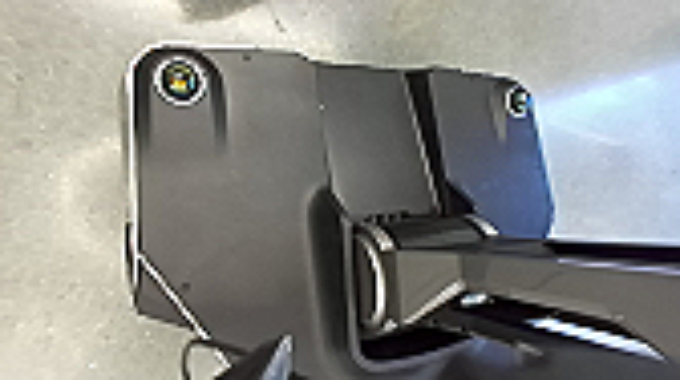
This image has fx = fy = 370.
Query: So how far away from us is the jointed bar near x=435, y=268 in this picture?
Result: 13.7 inches
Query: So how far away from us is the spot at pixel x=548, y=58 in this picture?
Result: 44.9 inches
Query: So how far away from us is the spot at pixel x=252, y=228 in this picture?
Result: 17.1 inches
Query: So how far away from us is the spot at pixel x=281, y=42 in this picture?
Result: 31.2 inches
